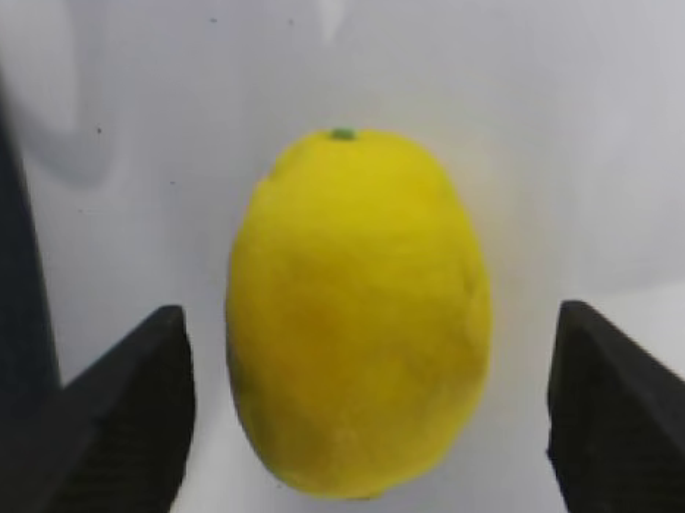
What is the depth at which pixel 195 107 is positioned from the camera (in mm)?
177

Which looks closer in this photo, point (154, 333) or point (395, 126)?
point (154, 333)

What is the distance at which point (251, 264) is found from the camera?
123 millimetres

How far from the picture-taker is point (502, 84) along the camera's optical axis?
140 mm

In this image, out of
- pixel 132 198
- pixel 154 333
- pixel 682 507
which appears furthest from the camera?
pixel 132 198

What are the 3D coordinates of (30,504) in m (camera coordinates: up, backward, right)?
(-0.023, -0.071, -0.029)

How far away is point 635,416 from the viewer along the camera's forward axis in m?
0.09

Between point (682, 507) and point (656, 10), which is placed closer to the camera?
point (682, 507)

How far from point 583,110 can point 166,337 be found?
8.6cm

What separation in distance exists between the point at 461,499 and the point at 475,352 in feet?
0.19

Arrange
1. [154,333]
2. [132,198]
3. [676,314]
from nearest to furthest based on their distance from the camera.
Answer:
[154,333]
[676,314]
[132,198]

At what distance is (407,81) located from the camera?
0.15m

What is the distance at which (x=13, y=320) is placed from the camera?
189mm

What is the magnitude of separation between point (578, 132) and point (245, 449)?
0.12 m

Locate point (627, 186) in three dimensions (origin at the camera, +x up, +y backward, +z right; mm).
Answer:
(13, -133, 54)

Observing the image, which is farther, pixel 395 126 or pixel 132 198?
pixel 132 198

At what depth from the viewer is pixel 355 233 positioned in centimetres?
11.5

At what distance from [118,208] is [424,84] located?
0.09 meters

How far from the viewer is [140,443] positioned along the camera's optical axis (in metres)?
0.10

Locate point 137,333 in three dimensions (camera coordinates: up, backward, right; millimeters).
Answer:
(-11, -110, -30)

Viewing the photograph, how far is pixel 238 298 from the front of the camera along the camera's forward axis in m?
0.13

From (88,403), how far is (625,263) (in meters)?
0.10
